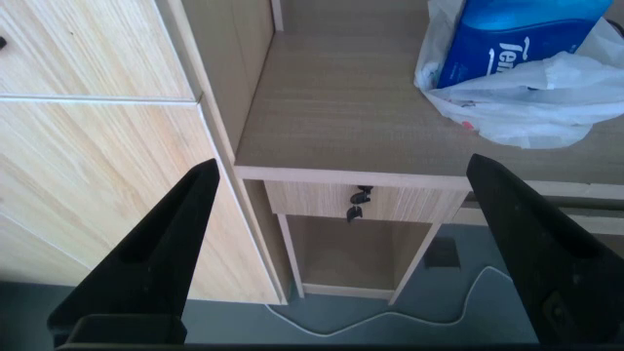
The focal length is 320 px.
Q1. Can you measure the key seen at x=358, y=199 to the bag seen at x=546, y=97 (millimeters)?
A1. 272 millimeters.

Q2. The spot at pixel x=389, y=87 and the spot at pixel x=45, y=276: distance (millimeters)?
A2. 1122 millimeters.

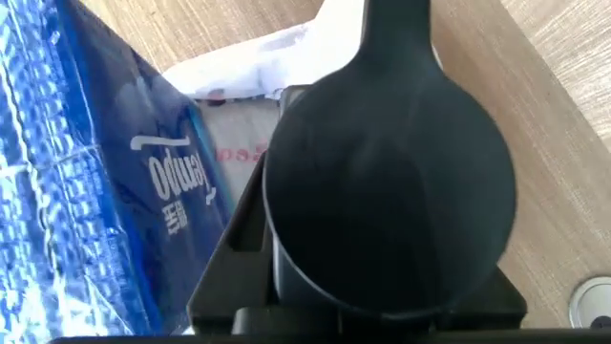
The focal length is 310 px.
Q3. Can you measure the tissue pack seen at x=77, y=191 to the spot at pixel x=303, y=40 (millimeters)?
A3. 185 millimeters.

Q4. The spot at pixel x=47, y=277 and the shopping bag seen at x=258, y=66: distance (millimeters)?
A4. 199 millimeters.

